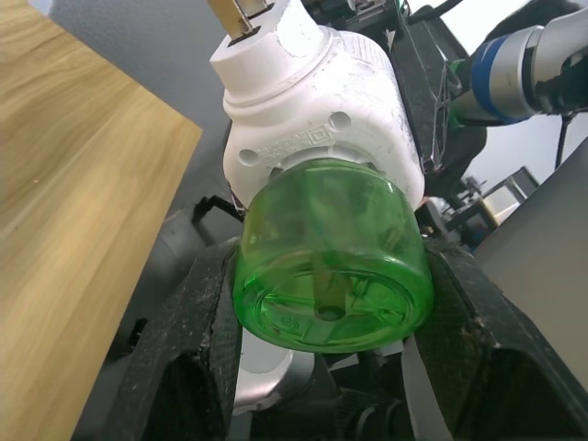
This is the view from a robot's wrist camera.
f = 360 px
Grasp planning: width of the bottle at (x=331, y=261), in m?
0.039 m
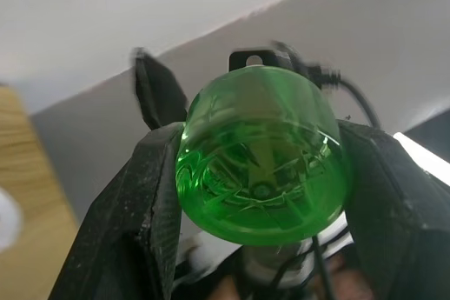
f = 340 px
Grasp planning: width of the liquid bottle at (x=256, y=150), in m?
0.039 m
